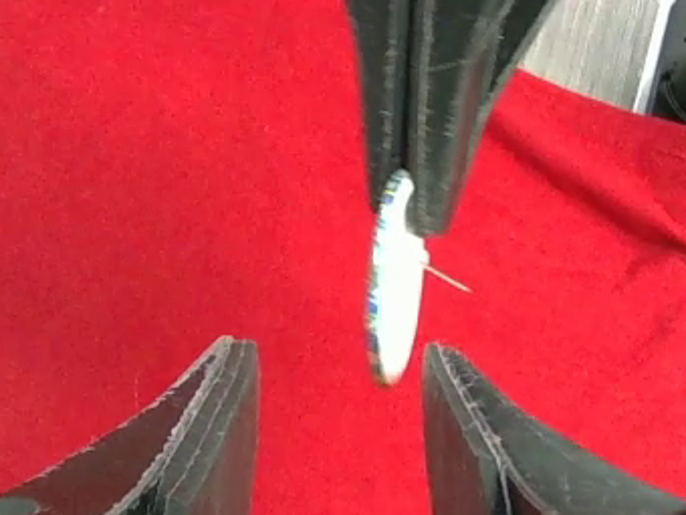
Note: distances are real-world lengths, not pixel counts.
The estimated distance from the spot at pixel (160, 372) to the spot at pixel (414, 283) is 29.4 centimeters.
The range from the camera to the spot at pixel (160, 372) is 43.2 centimeters.
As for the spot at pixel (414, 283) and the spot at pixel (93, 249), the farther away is the spot at pixel (93, 249).
